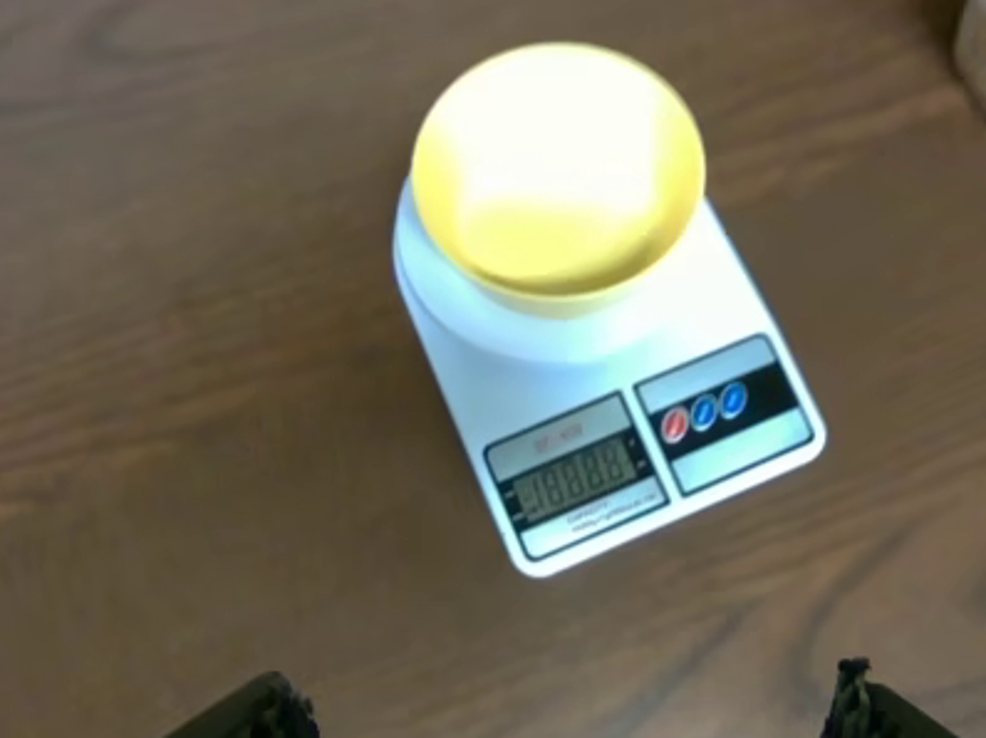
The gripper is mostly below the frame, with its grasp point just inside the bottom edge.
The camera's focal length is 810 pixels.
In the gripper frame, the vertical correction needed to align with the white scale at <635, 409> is 7.3 centimeters down.
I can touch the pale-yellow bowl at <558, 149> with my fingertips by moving 0.7 centimeters to the left, 3.1 centimeters up and 31.6 centimeters forward.
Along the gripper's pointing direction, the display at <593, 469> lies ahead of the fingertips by 24.3 centimeters.
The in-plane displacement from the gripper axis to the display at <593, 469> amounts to 0.9 centimeters to the right and 9.4 centimeters down.
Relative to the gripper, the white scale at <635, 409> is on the right.
